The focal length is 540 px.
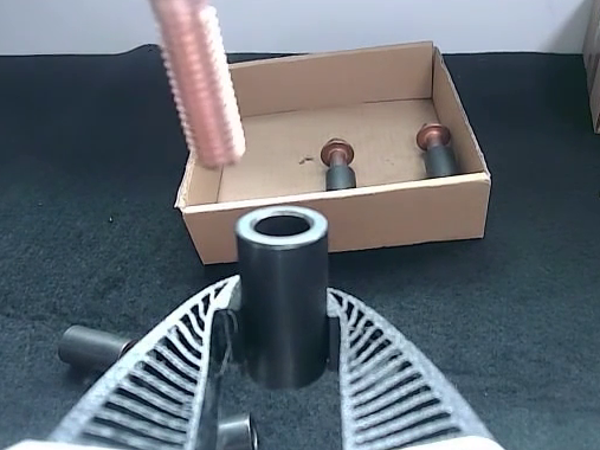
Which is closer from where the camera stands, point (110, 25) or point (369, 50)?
point (369, 50)

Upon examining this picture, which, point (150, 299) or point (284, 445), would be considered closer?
point (284, 445)

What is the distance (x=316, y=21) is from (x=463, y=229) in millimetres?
261

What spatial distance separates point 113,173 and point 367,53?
0.20 m

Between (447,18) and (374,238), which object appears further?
(447,18)

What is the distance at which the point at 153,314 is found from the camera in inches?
11.31

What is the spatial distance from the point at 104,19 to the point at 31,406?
0.39 m

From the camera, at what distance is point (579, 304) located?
25.0 centimetres

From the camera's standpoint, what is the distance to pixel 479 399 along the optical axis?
224mm

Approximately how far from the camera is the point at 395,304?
0.874ft

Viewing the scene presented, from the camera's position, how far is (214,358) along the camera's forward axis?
0.371ft

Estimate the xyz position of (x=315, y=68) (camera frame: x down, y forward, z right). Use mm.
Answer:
(-114, 390, 11)

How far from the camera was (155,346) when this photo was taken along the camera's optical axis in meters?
0.11

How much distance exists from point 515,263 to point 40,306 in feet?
0.85

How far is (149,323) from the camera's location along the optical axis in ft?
0.93

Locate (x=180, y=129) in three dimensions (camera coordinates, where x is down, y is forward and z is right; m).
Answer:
(-0.076, 0.426, -0.095)

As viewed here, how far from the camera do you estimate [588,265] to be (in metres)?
0.27
